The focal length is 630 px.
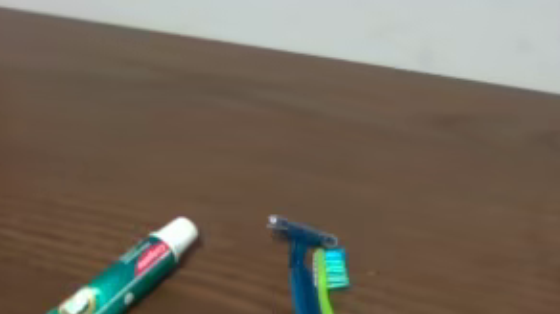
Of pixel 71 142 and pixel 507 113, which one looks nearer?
pixel 71 142

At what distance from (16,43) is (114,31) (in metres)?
0.088

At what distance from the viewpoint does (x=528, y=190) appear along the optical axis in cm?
43.2

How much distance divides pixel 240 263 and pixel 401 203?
119 mm

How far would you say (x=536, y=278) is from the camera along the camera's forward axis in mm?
353

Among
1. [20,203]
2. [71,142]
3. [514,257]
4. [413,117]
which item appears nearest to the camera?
[514,257]

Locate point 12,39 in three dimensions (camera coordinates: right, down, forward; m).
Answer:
(-0.251, -0.113, 0.657)

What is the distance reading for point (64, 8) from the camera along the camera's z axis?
0.702m

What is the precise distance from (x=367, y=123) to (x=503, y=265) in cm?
19.0

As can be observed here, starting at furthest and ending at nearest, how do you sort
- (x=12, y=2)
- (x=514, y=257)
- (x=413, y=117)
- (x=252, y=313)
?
(x=12, y=2) > (x=413, y=117) > (x=514, y=257) > (x=252, y=313)

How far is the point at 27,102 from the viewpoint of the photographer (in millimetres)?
544

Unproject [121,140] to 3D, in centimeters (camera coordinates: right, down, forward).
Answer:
(-11.4, -1.2, 49.3)

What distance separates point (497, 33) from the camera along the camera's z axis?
0.561m

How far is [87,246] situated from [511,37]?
0.403 m

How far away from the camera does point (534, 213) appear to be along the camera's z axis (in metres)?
0.409

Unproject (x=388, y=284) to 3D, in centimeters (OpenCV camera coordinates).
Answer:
(6.3, 7.3, 35.2)

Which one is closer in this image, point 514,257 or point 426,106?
point 514,257

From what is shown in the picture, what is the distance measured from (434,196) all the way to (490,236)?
0.054 m

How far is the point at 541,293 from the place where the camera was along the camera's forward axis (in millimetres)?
342

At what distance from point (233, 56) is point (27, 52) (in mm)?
185

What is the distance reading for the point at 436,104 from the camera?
0.550 meters

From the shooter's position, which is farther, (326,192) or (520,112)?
(520,112)

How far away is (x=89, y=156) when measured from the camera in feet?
1.556
